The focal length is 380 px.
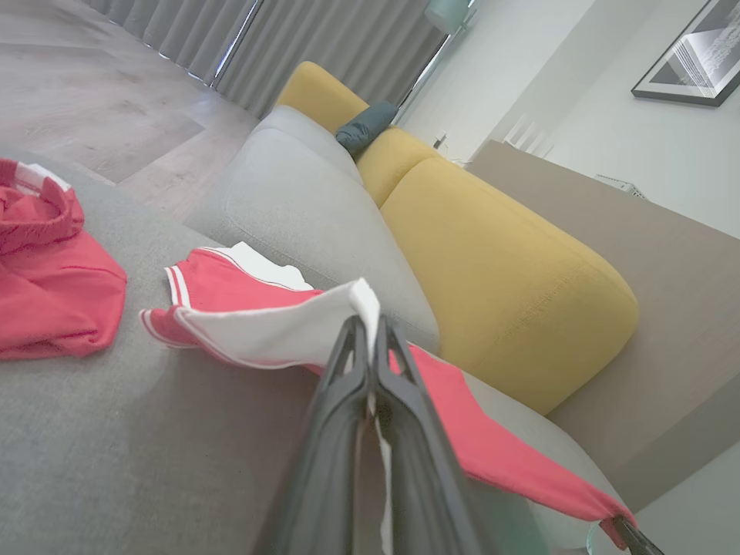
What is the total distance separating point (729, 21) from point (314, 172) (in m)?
1.68

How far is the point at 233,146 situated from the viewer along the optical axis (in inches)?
91.77

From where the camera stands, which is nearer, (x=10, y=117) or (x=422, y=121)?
(x=10, y=117)

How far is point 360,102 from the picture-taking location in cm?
277.9

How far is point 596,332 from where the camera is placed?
797 millimetres

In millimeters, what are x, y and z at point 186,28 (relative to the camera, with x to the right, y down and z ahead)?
(-1524, -2066, 3130)

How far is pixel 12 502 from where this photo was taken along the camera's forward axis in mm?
161

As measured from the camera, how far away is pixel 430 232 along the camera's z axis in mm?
1245

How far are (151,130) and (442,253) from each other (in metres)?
1.43

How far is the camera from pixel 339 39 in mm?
3379

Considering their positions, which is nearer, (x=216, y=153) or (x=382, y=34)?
(x=216, y=153)

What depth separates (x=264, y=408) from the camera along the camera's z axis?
0.948ft

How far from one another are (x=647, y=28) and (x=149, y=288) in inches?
95.86

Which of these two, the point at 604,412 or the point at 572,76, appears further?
the point at 572,76

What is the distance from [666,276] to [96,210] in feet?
3.65

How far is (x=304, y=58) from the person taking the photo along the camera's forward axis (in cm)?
339.2

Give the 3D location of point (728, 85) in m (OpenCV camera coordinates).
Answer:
(1.239, -0.669, 1.264)
